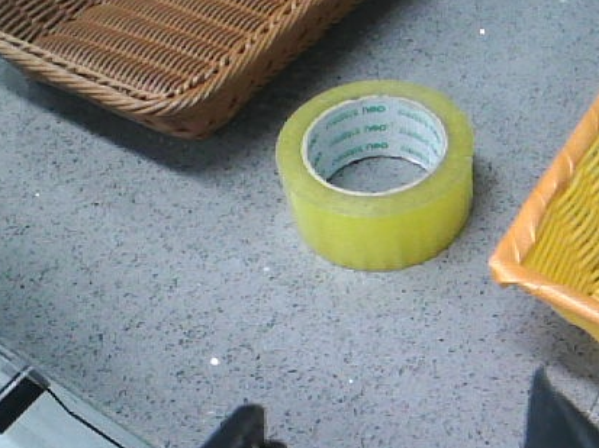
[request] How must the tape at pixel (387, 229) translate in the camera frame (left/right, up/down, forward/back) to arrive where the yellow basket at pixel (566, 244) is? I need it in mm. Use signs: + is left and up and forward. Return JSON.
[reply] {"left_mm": -86, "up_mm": -8, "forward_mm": -33}
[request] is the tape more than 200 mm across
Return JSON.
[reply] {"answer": false}
